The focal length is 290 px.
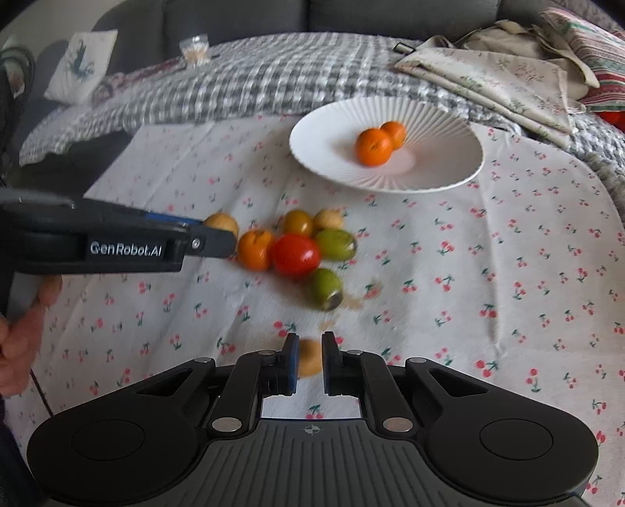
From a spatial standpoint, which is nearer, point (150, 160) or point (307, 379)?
point (307, 379)

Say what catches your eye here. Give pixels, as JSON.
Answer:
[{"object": "small tan fruit", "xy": [309, 363]}]

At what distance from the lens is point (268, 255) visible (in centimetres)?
23.6

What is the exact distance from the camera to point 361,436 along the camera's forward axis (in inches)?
2.12

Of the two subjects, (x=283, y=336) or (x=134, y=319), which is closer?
(x=283, y=336)

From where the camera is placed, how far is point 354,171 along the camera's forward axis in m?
0.30

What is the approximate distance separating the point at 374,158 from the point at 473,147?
0.377 ft

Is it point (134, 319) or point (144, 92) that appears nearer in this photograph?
point (134, 319)

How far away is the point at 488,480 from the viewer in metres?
0.04

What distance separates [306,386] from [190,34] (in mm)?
1188

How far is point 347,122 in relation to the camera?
342mm

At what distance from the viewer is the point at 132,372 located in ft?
0.67

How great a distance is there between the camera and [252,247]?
0.773ft

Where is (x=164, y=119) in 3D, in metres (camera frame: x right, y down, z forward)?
(-0.288, -0.293, 0.457)

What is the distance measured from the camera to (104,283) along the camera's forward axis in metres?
0.27

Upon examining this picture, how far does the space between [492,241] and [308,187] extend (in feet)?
0.64

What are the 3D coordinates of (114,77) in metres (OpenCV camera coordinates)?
(-0.738, -0.716, 0.712)

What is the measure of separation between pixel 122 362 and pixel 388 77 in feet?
1.65
